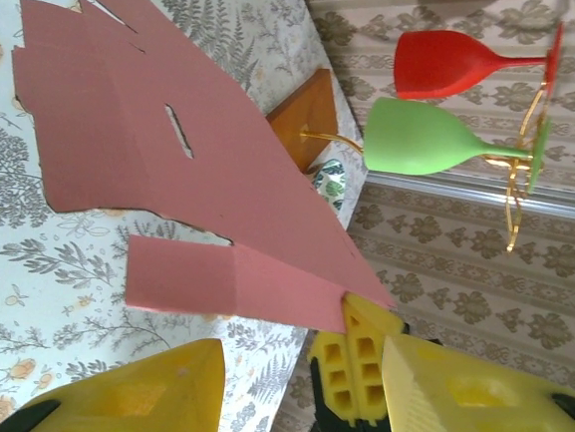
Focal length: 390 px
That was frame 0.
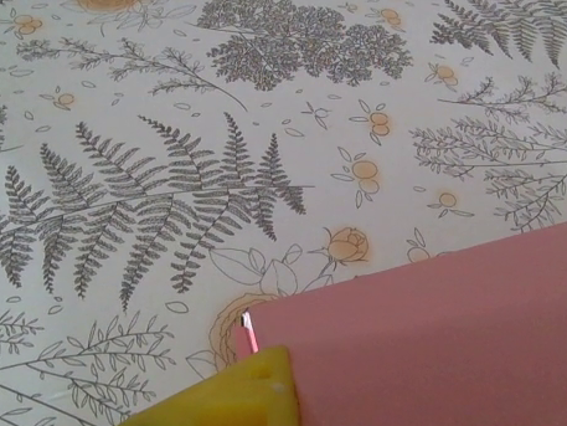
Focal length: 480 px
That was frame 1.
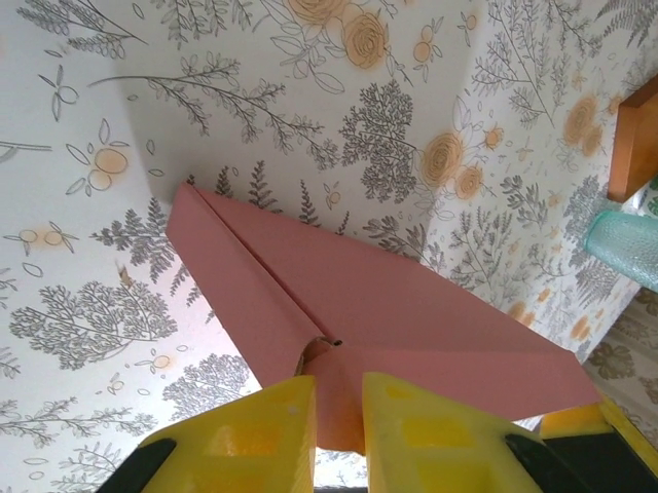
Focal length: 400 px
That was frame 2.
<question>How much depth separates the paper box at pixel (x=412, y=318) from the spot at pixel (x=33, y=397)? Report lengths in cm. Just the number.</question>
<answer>4.2</answer>
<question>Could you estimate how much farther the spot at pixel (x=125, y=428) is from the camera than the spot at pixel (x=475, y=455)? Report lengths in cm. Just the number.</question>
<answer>18.5</answer>
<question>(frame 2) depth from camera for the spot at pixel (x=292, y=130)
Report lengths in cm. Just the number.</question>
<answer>21.9</answer>
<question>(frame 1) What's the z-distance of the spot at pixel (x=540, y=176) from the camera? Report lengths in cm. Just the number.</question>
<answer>24.7</answer>
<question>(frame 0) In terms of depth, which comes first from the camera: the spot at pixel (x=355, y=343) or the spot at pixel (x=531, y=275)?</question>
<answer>spot at pixel (x=355, y=343)</answer>
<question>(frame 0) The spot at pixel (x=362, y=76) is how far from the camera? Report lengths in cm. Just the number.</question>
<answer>69.3</answer>
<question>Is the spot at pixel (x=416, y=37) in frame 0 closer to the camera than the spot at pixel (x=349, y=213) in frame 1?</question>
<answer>no</answer>
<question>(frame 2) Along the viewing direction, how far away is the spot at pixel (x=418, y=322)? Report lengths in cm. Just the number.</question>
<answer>16.2</answer>
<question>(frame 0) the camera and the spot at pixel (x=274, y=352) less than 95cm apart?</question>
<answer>yes</answer>
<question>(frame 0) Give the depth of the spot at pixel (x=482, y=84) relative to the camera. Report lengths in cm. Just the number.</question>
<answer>59.7</answer>
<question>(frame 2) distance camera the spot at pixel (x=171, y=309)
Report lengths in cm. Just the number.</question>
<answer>22.6</answer>
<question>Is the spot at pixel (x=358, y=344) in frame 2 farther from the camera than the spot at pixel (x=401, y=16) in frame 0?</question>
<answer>no</answer>
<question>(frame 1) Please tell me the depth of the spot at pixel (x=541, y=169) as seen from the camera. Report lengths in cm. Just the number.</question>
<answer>25.0</answer>
